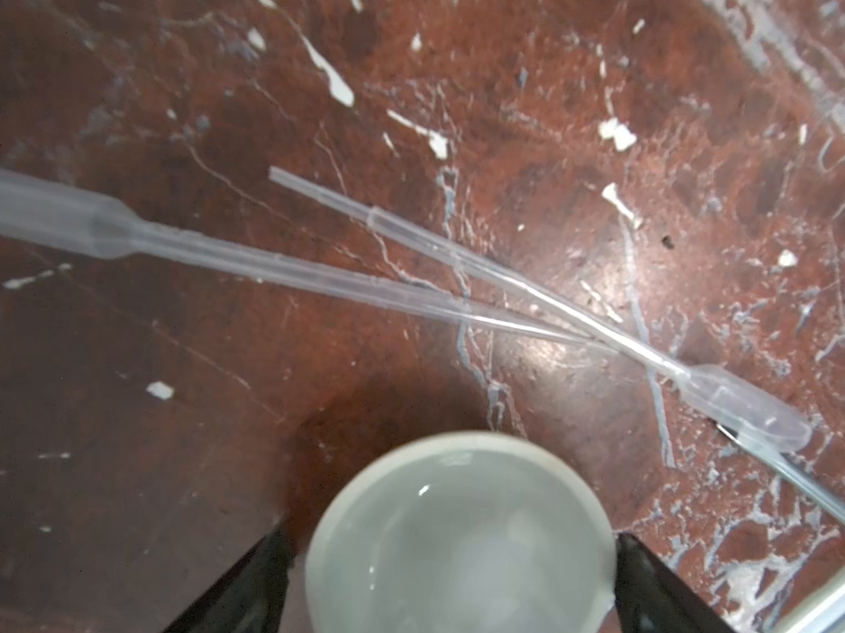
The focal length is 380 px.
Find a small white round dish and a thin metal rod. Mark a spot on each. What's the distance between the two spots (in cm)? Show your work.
Small white round dish: at (460, 568), depth ≈ 9.3 cm
Thin metal rod: at (835, 506), depth ≈ 10.8 cm
Gap in the image plane ≈ 10.7 cm
Depth gap = 10.8 − 9.3 = 1.5 cm
Straight-line distance = √(gap in the image plane² + depth gap²) = √(10.7² + 1.5²) = 10.8 cm
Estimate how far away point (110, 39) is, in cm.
7.3
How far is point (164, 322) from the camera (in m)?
0.08
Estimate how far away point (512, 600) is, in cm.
9.3
